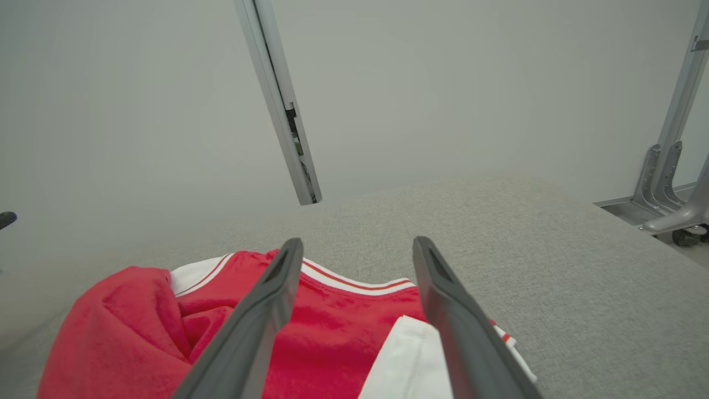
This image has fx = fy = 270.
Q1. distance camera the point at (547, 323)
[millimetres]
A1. 190

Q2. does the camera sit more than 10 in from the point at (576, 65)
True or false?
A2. True.

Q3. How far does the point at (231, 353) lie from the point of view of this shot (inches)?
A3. 2.4

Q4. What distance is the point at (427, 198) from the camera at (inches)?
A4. 16.0

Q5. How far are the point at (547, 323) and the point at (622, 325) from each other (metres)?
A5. 0.049

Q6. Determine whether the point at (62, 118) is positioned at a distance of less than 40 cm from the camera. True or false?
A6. False.

